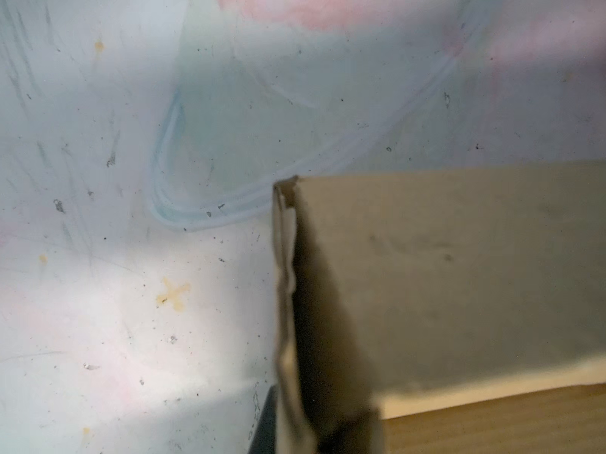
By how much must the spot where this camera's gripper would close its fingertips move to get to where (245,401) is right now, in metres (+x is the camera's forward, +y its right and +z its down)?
(0.087, -0.035, 0.062)

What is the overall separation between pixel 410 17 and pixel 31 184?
10.16 inches

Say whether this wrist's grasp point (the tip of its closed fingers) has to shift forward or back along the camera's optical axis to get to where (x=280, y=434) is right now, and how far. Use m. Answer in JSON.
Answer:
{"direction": "back", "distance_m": 0.023}

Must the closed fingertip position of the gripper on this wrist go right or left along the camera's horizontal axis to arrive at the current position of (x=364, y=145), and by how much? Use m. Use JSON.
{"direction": "right", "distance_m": 0.047}

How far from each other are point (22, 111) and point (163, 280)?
125 mm

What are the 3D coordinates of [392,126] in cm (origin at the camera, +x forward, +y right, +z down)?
(18.0, 5.9, -6.1)

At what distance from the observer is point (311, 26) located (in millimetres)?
169

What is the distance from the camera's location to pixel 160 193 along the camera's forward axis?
0.161 meters

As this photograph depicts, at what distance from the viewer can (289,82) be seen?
16.9cm

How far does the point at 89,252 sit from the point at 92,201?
0.104ft

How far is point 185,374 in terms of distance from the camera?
17.0 centimetres

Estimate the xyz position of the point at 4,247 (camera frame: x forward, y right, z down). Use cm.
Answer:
(14.9, -19.1, 1.2)

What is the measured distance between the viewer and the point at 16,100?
0.147 metres

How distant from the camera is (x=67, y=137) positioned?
0.152 m

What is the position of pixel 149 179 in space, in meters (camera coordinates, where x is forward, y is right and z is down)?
(0.160, -0.100, -0.028)

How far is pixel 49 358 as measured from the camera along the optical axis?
157 mm

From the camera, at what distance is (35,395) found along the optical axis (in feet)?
0.514

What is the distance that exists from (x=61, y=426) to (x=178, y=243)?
0.153 metres

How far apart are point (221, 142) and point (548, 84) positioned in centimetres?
22.4

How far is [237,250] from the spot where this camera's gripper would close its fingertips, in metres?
0.099

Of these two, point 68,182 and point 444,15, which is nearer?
point 68,182

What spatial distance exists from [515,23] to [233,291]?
0.817ft

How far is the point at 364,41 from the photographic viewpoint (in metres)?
0.174

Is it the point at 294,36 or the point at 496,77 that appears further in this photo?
the point at 496,77
